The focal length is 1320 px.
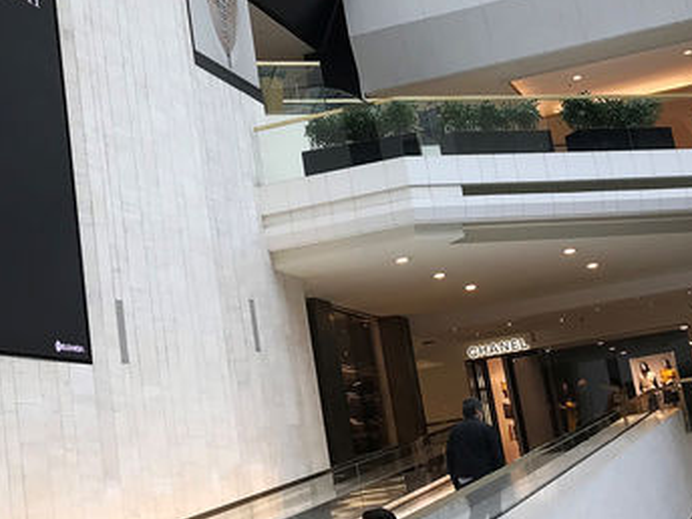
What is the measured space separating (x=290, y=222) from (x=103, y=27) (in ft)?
16.0

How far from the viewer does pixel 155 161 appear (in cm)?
1618

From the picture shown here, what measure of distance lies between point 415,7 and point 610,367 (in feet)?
30.8

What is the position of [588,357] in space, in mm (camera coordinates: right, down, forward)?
(5417, 2183, 30716)

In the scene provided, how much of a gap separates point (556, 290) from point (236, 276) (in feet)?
34.2

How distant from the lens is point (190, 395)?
15.7 meters

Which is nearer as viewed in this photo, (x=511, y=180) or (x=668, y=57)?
(x=511, y=180)

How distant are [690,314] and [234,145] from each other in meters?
14.9

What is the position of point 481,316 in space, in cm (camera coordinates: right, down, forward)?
(278, 117, 2789)

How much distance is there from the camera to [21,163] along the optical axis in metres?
12.9

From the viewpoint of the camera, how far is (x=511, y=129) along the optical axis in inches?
779

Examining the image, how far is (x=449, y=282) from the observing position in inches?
935

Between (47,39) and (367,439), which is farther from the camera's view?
(367,439)

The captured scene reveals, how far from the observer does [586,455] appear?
15.9 m

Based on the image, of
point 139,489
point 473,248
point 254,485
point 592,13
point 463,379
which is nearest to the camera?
point 139,489

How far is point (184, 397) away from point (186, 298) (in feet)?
4.41

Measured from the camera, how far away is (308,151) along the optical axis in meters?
19.5

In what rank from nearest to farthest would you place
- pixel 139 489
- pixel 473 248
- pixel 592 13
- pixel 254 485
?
pixel 139 489, pixel 254 485, pixel 473 248, pixel 592 13

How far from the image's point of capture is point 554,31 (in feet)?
87.1

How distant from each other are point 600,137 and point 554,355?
11.2 metres

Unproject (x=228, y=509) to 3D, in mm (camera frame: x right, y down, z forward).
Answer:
(-1088, 2303, 12232)

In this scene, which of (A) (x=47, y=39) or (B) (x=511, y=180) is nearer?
(A) (x=47, y=39)

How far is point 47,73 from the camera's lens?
13754mm
